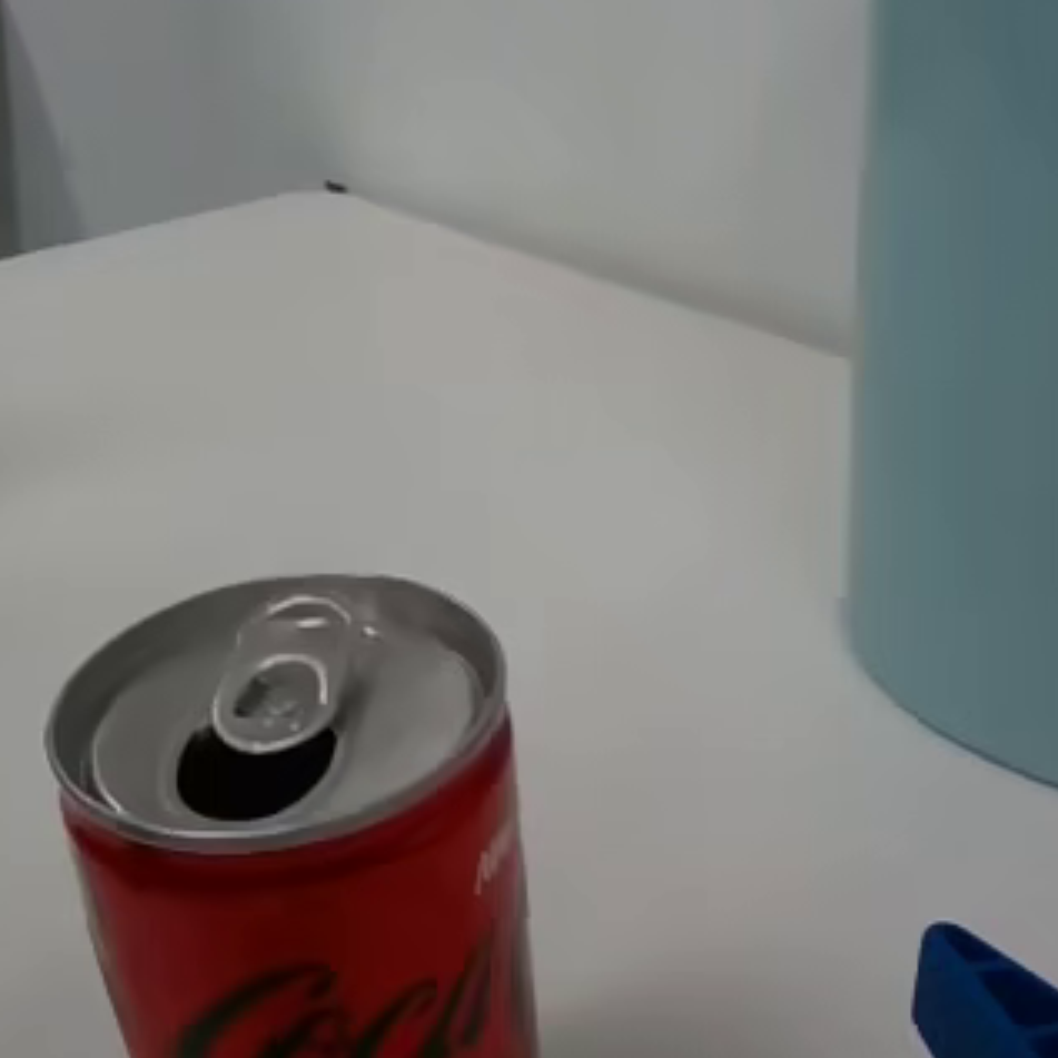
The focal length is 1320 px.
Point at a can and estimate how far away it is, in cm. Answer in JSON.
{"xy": [322, 999], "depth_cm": 14.0}
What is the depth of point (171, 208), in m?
1.130
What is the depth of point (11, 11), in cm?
134.7
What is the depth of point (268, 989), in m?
0.139
